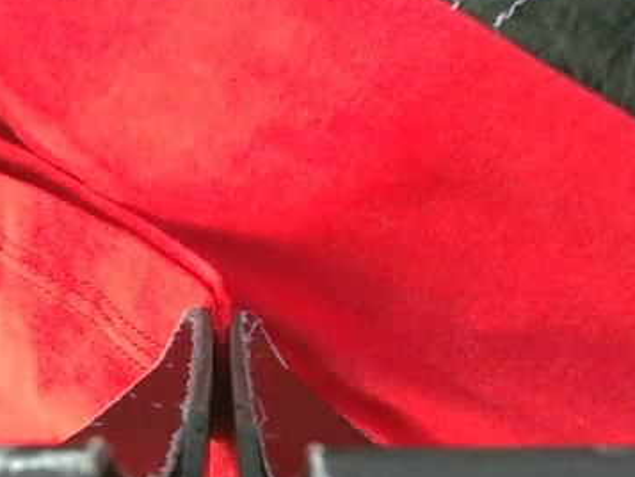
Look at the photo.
camera-to-point at (623, 18) distance: 15 cm
measured depth of the point at (596, 355): 16 cm
the point at (490, 72) depth: 16 cm
